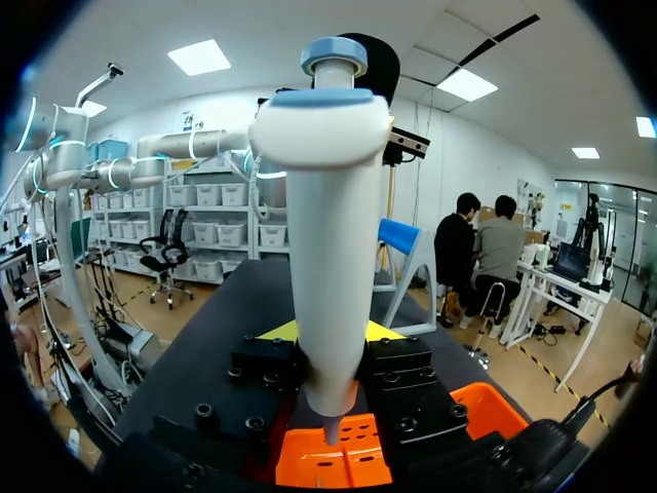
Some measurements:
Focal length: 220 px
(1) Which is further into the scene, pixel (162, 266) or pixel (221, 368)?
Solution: pixel (162, 266)
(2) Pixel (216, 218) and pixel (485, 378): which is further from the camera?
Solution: pixel (216, 218)
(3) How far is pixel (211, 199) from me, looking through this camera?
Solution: 2.04 meters
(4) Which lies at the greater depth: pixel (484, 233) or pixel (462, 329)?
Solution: pixel (462, 329)
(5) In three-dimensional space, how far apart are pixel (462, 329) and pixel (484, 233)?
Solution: 1.01 meters
